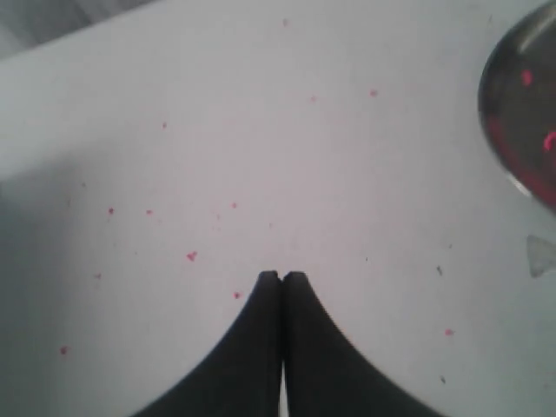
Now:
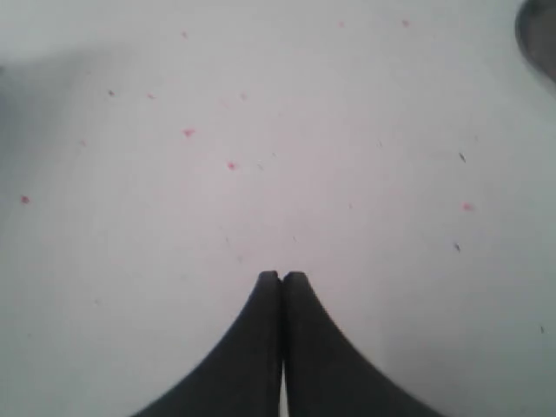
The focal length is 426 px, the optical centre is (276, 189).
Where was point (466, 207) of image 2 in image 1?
[444, 329]
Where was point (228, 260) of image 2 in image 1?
hidden
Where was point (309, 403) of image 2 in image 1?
on the gripper
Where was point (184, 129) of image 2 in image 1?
[184, 250]
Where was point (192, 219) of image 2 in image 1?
hidden
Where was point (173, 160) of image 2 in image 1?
[179, 289]
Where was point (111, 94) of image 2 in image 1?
[110, 211]
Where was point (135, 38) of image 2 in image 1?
[119, 136]
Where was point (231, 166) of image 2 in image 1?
[232, 293]
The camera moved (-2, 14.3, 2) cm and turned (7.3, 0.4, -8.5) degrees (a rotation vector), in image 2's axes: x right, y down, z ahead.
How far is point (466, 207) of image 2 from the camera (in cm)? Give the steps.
Match in image 1: (444, 329)
Lens distortion: small
With the camera's turn undone = (444, 329) rotated by (-7.3, -0.4, 8.5) degrees = (422, 416)
Shift in y = 416 - 207 = 209 px
Pixels from centre = 416 - 189 = 227 px
Depth = (focal length * move down - pixels from centre * move ahead) / shift = (426 * 14.3 - 227 * 2) / 209 = (6091.8 - 454) / 209 = 5637.8 / 209 = 27.0 cm
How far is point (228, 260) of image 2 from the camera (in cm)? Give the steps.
Match in image 1: hidden, so can't triangulate
Estimated depth: about 27.0 cm
